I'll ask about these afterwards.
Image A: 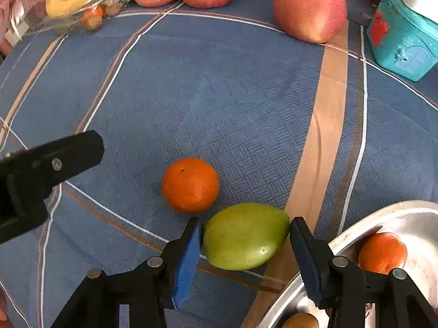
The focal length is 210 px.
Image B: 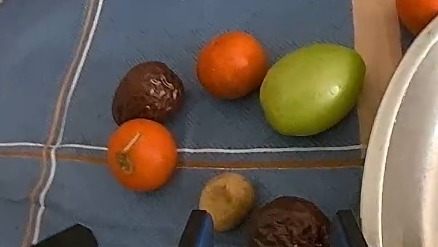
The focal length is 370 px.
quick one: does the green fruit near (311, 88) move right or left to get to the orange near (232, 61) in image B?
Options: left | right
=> left
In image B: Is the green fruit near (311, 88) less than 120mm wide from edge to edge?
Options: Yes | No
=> Yes
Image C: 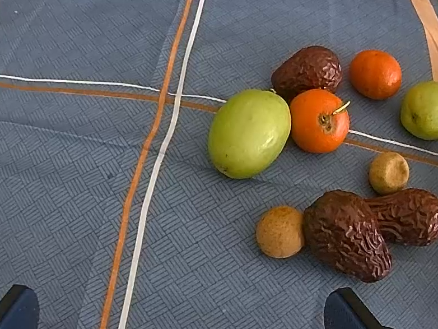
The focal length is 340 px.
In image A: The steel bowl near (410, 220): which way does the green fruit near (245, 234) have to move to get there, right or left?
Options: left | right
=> right
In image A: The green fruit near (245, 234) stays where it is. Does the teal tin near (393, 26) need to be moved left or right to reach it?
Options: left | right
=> left
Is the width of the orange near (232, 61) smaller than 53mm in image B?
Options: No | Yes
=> Yes
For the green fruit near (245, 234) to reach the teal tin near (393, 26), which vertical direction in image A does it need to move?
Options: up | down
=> up
